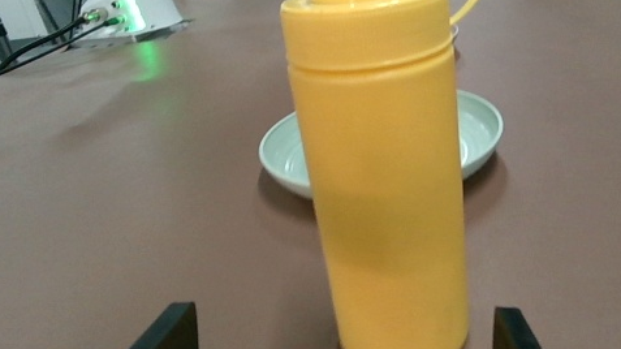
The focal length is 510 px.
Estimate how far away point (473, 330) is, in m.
0.245
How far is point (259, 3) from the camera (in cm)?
128.9
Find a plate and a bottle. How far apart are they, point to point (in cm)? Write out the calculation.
Plate: at (280, 154), depth ≈ 41.9 cm
Bottle: at (367, 33), depth ≈ 15.4 cm
Gap across the image ≈ 9.4 cm
Depth gap = 41.9 - 15.4 = 26.5 cm
Total distance = √(gap across the image² + depth gap²) = √(9.4² + 26.5²) = 28.1 cm
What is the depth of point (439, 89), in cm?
17.7
